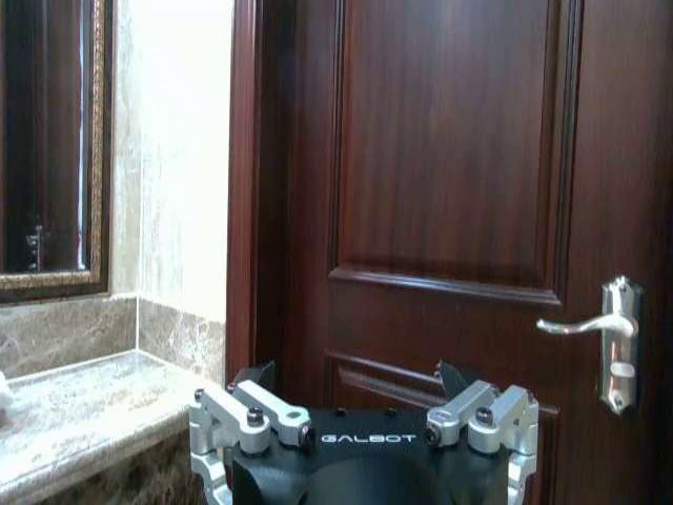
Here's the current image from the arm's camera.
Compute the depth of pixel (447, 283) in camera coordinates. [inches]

approx. 24.4 in

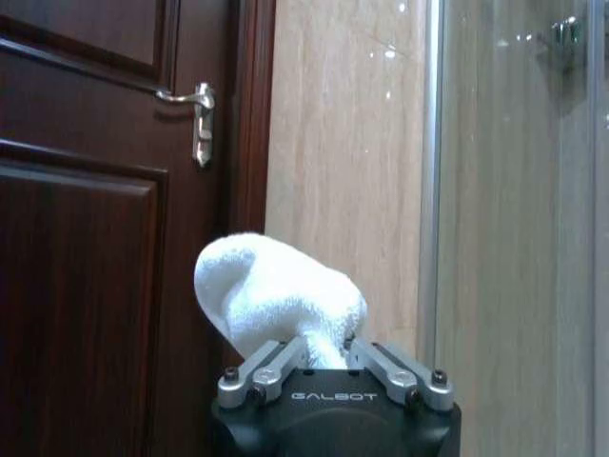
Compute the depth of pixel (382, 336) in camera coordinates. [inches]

approx. 32.3 in

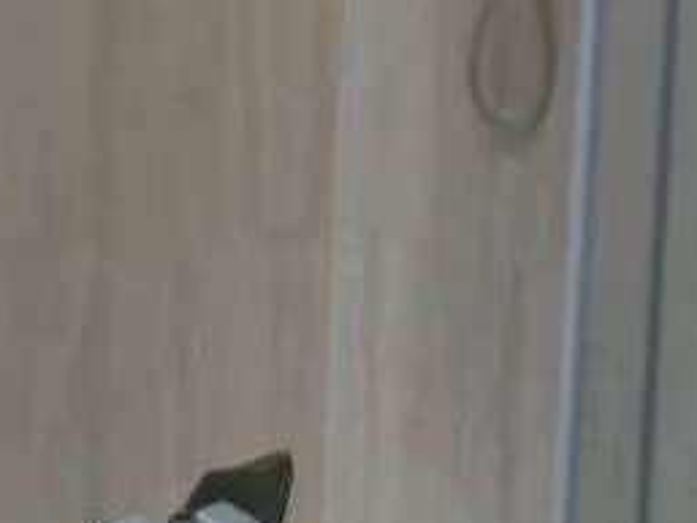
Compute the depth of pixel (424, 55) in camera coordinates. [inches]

approx. 55.1 in

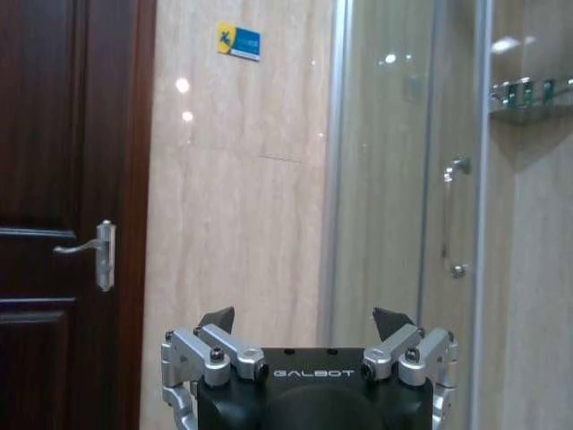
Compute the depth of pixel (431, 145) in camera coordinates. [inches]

approx. 21.7 in

